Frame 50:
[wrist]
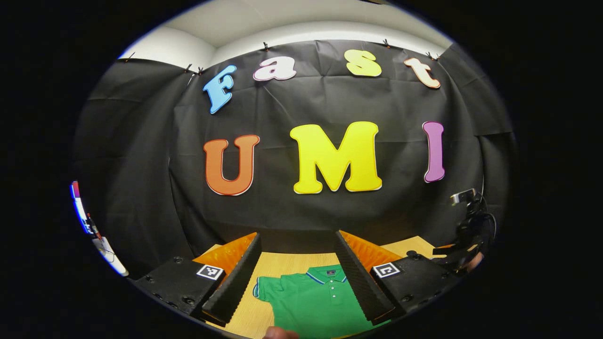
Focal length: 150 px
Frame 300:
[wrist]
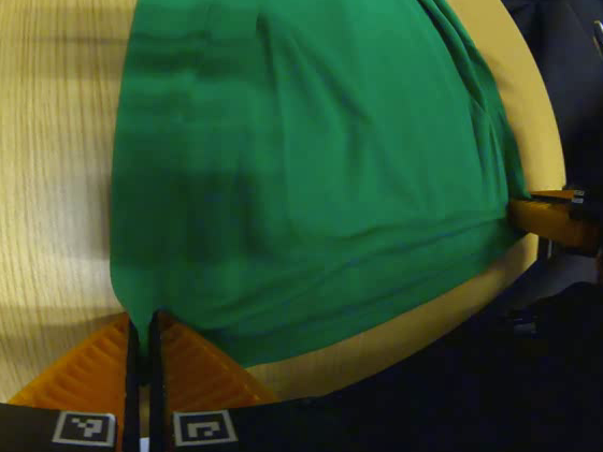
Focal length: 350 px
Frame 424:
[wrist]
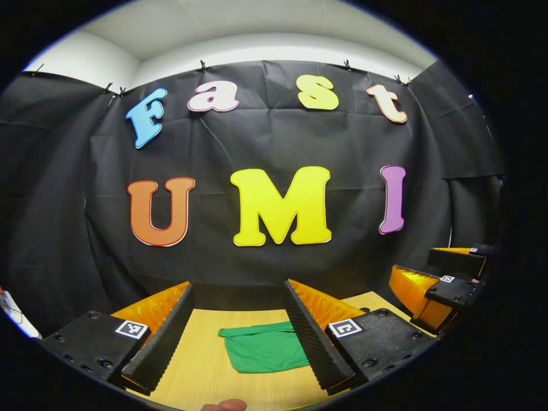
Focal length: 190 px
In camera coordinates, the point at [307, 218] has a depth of 59 cm.
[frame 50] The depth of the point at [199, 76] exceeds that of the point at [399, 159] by 17 cm.
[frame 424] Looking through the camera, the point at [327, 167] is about 60 cm away.
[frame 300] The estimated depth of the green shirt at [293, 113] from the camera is 16 cm.
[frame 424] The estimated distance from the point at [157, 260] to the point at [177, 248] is 11 cm.
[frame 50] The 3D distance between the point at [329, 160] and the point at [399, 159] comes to 30 cm.
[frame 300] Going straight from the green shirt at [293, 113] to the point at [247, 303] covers 10 cm.
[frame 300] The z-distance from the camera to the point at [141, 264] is 13 cm.
